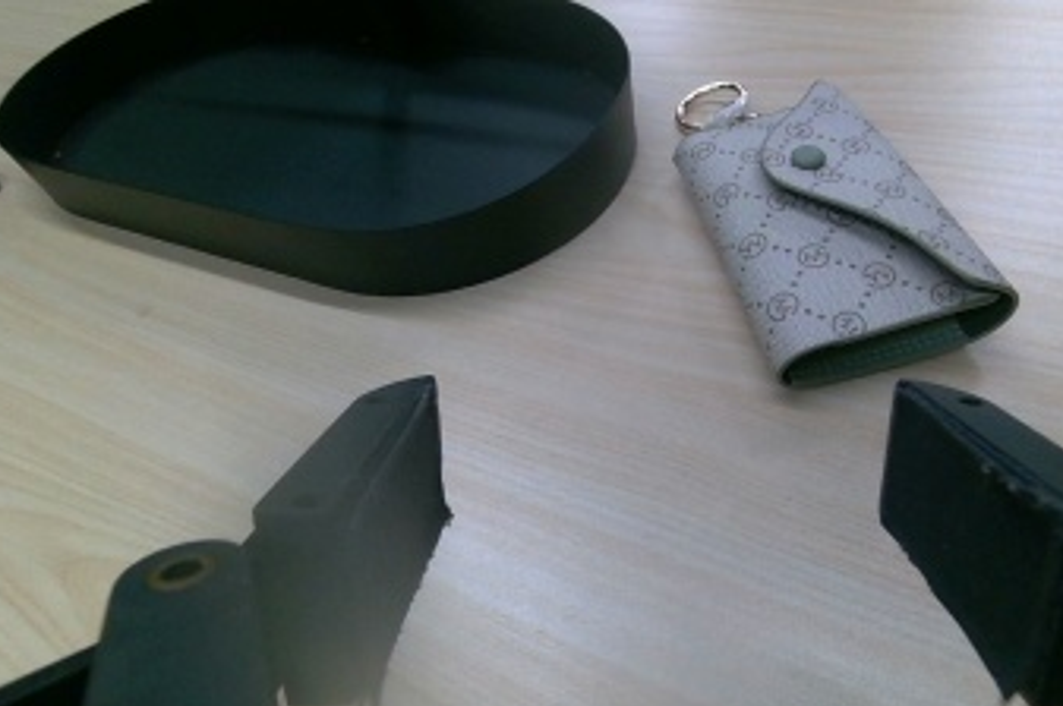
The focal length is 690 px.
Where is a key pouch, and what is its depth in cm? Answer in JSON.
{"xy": [875, 291], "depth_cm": 17.8}
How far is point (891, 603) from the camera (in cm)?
15.0
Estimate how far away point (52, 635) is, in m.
0.172
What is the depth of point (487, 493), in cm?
18.0
